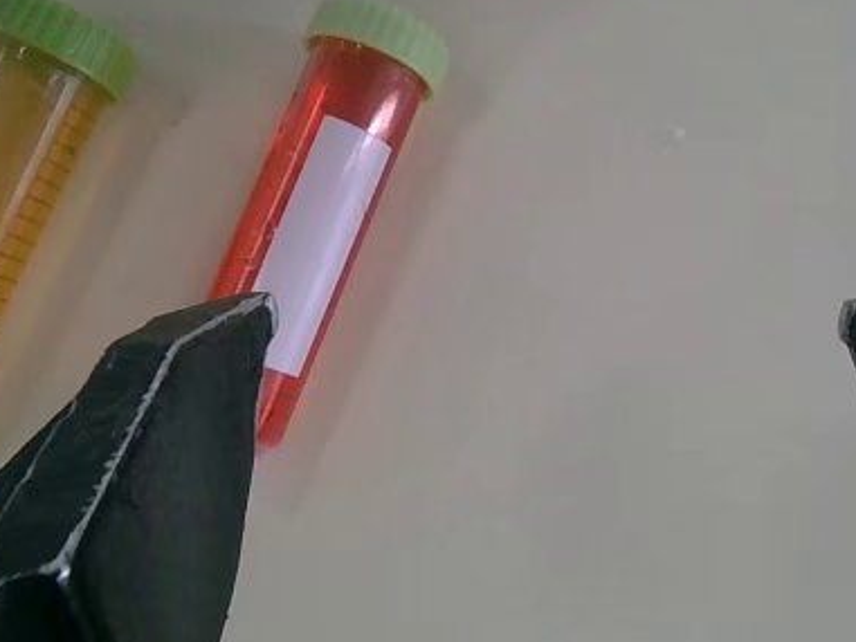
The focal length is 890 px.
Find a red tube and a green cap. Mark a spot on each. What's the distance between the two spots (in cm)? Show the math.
Red tube: at (342, 126), depth ~ 20.3 cm
Green cap: at (23, 14), depth ~ 19.0 cm
Offset across the image ~ 7.1 cm
Depth offset = 20.3 - 19.0 = 1.3 cm
Distance = sqrt(offset across the image**2 + depth offset**2) = sqrt(7.1**2 + 1.3**2) = 7.2 cm
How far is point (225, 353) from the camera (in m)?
0.086
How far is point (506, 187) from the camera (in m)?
0.229
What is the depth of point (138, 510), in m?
0.065
